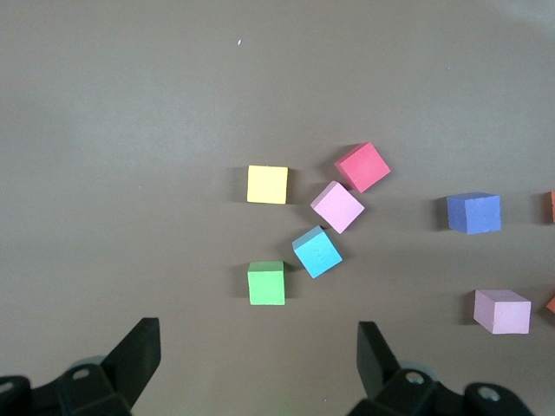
### If this photo were rotated 90 degrees clockwise, would the red block near (362, 166) end up above or below the yellow-green block near (266, 275)?
[a] above [b] below
b

### Using screen coordinates where y increases downward, is the dy needed to move a cursor from the red block near (362, 166) to the yellow-green block near (266, 275) positive or negative?
[a] negative [b] positive
b

### Would sliding the yellow-green block near (266, 275) rightward in the image start closing the horizontal gap to the red block near (362, 166)?
[a] no [b] yes
b

